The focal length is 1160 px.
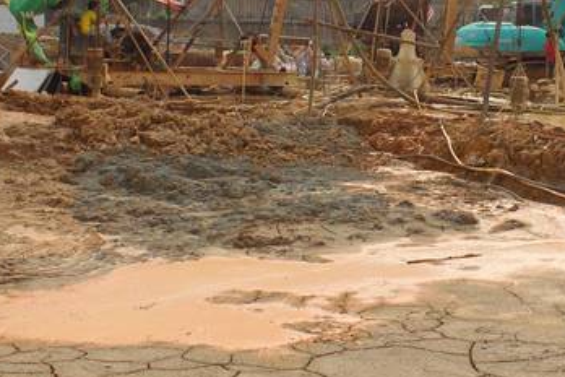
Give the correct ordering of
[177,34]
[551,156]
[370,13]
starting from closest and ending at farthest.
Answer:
[551,156] → [370,13] → [177,34]

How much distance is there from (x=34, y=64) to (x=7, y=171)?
26.0 ft

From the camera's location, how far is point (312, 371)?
478 cm

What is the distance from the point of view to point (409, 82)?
16.6 m

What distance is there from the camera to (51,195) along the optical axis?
919 cm

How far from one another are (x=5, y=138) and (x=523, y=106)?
305 inches

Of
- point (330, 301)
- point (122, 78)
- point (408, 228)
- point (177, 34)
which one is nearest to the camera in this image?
point (330, 301)

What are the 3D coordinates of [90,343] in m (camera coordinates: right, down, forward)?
(-0.84, 0.68, 5.31)

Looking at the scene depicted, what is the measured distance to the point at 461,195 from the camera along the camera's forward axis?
383 inches

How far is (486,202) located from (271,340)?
452 cm

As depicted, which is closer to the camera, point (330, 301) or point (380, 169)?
point (330, 301)

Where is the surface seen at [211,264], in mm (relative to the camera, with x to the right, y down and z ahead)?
(-420, 452, 7174)

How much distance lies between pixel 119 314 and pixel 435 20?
19.6 metres

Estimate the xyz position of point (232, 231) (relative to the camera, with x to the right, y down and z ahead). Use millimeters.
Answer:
(-331, 289, 8046)

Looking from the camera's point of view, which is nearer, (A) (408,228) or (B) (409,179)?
(A) (408,228)

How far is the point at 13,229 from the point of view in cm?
810

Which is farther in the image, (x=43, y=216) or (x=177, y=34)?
(x=177, y=34)

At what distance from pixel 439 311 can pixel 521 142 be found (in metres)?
5.39

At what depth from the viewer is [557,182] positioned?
10.2 meters

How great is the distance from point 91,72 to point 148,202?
7.64m

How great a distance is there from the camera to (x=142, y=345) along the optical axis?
5.28m

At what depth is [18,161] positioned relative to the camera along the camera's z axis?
33.8ft

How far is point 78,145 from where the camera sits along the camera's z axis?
1095 cm
